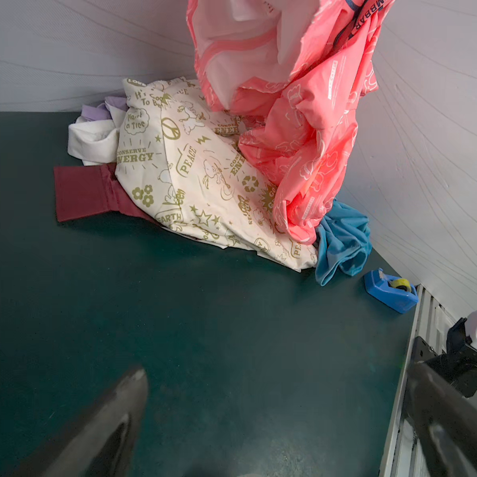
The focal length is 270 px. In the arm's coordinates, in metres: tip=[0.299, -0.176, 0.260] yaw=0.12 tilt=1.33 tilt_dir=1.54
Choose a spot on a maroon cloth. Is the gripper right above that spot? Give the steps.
Maroon cloth: pixel (91, 192)
Going straight down, the gripper lands: below the image
Error right in the image ≈ -0.160 m
Error up in the image ≈ 0.275 m
Image right, in the arm's axes = (cos(yaw), sin(yaw)) = (cos(0.12), sin(0.12)) = (0.993, 0.120)
Image up, in the arm's axes = (-sin(yaw), cos(yaw)) = (-0.120, 0.993)
Move = error right × image right + error up × image up = -0.160 × (0.993, 0.120) + 0.275 × (-0.120, 0.993) = (-0.192, 0.254) m
New position = tip + move = (0.299, -0.176) + (-0.192, 0.254) = (0.107, 0.078) m
Length of the move = √((-0.192)² + 0.254²) = 0.318 m
Lined up (within 0.02 m)? 0.318 ≥ 0.02, so no
